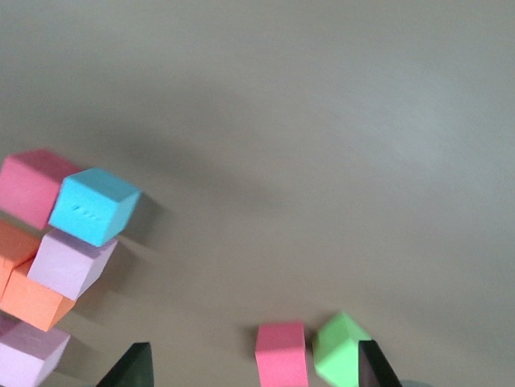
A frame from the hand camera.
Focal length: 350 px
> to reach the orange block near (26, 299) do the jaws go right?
No
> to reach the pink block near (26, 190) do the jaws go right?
No
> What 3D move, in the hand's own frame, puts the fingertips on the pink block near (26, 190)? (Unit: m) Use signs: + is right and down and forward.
(-0.255, -0.065, +0.216)
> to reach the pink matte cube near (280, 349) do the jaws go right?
Yes
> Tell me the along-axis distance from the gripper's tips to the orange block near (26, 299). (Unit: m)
0.238
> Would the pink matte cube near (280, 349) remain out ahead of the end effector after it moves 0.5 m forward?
No
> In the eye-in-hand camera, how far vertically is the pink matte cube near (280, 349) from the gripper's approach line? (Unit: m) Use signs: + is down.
+0.128
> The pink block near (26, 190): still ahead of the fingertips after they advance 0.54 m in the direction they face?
No
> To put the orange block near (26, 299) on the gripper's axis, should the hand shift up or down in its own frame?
down
